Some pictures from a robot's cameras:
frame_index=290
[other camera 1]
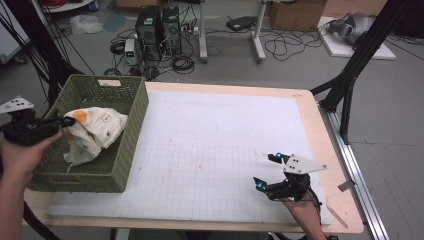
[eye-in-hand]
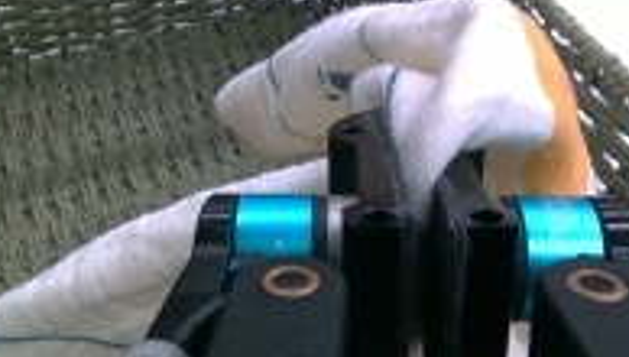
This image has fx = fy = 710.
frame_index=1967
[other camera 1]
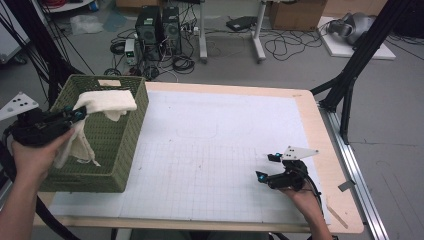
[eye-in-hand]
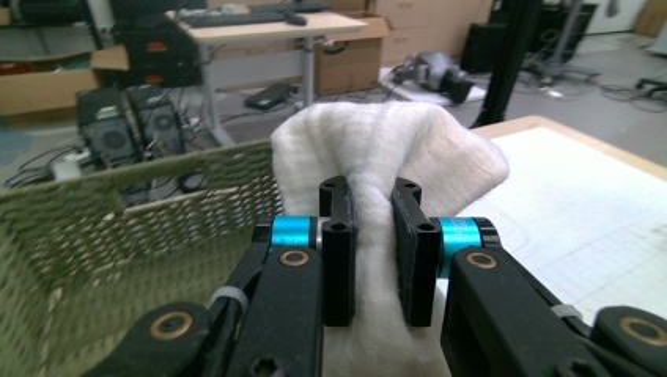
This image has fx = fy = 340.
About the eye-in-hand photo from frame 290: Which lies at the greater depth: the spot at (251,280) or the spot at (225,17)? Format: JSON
{"answer": "spot at (225,17)"}
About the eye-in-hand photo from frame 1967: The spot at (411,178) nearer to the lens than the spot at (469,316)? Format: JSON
{"answer": false}
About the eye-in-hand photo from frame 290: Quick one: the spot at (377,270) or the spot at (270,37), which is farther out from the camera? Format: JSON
{"answer": "spot at (270,37)"}
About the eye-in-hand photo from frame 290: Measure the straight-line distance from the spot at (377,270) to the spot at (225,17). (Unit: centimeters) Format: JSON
{"answer_cm": 31.8}
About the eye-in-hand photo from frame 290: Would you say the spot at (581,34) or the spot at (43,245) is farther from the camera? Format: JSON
{"answer": "spot at (43,245)"}
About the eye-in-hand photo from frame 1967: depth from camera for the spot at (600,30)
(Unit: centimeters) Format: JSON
{"answer_cm": 410.2}
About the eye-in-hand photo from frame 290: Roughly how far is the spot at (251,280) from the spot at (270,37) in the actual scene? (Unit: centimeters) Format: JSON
{"answer_cm": 31.9}
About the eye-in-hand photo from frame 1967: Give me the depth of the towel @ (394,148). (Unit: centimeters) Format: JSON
{"answer_cm": 11.9}
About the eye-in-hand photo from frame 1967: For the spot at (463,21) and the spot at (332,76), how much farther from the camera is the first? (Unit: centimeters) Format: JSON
{"answer_cm": 59.6}
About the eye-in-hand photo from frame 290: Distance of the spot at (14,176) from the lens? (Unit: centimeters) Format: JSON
{"answer_cm": 30.2}
